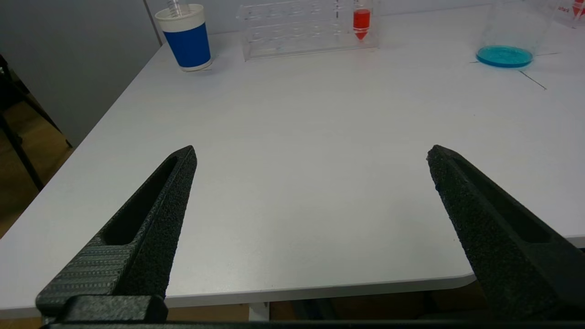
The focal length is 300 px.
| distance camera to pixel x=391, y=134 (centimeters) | 34 |
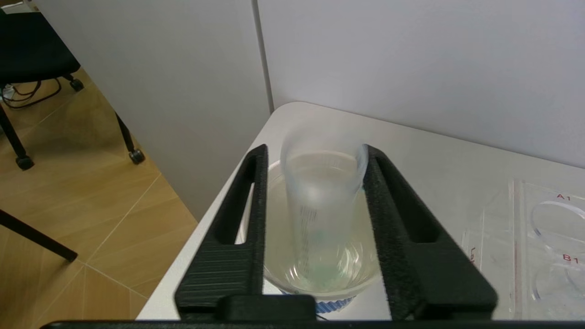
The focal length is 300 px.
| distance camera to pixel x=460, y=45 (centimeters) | 22 |
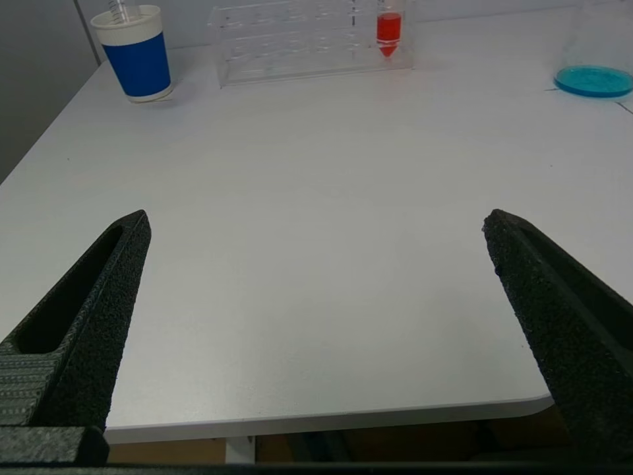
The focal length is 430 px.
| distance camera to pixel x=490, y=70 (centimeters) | 50 |
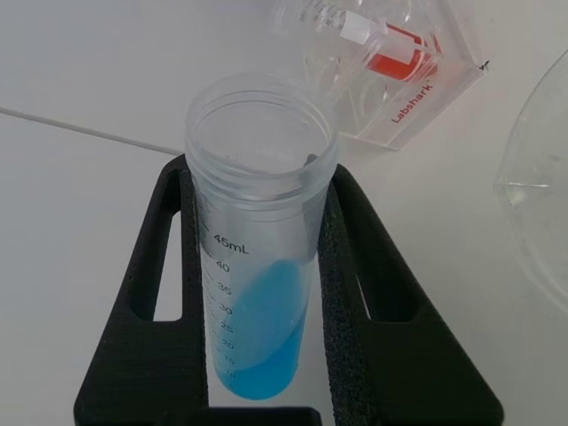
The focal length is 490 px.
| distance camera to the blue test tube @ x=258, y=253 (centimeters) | 12 |
